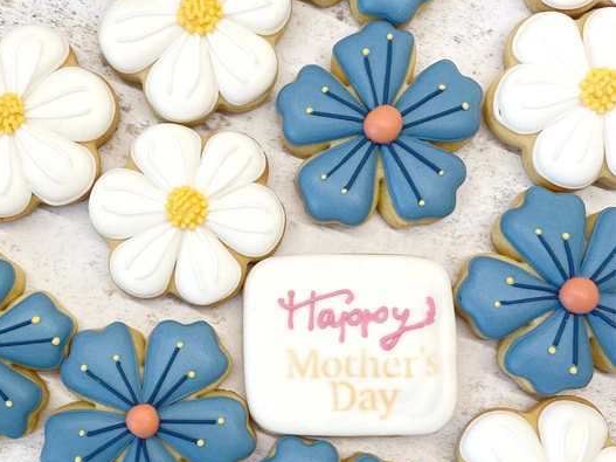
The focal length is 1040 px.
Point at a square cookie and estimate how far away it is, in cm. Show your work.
Pixel: (348, 345)
Endpoints: (243, 338), (454, 352)
Size in the image = √((454 − 243)² + (352 − 338)²) = 211 px
Actual size ≈ 7.3 cm
Distance = focal length × actual size / size in the image = 1040 × 7.3 / 211 = 36.0 cm
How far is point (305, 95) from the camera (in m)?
0.36
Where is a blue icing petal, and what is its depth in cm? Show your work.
Pixel: (208, 433)
Endpoints: (161, 416), (254, 448)
Size in the image = √((254 − 161)² + (448 − 416)²) = 98 px
Actual size ≈ 3.3 cm
Distance = focal length × actual size / size in the image = 1040 × 3.3 / 98 = 35.0 cm
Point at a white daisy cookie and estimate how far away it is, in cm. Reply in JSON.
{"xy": [195, 22], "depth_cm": 36.2}
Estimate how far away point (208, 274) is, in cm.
35.8
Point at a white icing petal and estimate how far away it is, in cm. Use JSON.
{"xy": [505, 450], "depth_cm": 35.7}
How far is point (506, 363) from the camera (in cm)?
36.4
